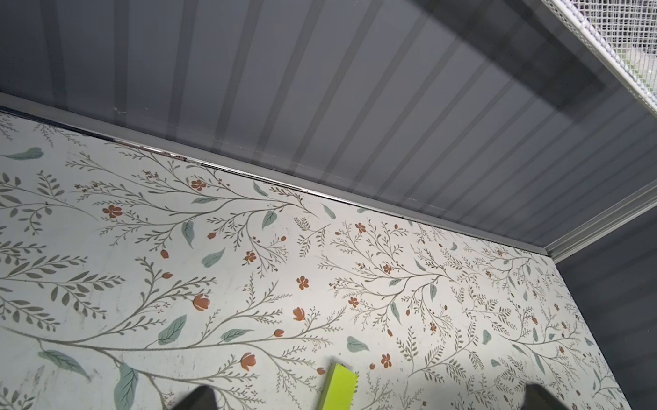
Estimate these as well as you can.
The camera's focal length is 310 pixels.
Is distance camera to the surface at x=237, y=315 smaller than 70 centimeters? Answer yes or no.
yes
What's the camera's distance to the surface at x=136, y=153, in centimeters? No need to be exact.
41 centimeters
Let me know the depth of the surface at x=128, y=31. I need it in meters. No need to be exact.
0.37 meters
